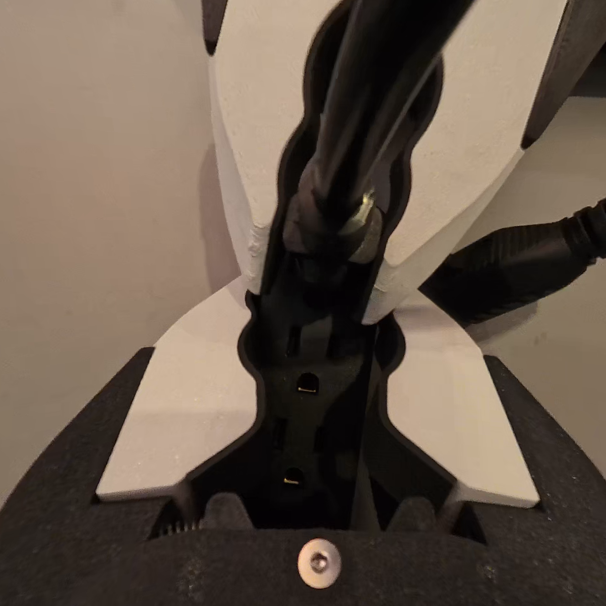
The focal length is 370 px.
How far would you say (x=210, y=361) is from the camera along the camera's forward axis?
0.294ft

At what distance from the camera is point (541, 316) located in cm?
15.9

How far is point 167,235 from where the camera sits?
0.515ft

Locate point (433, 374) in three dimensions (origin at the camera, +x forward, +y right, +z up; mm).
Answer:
(84, 31, -17)

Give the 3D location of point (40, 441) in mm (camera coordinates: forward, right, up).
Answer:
(135, -92, -49)

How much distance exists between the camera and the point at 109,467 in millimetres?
66

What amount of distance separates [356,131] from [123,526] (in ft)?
0.23

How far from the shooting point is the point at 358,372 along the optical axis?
4.66 inches

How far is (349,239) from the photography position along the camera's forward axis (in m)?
0.08

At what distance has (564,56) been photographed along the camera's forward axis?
76 mm

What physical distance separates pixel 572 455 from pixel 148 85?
0.21 metres

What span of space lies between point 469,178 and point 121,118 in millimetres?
156

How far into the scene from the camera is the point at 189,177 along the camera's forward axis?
164 millimetres

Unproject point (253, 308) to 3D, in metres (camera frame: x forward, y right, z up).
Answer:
(0.111, -0.015, -0.002)

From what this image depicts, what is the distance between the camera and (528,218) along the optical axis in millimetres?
170

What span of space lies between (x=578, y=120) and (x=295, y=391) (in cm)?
20.6
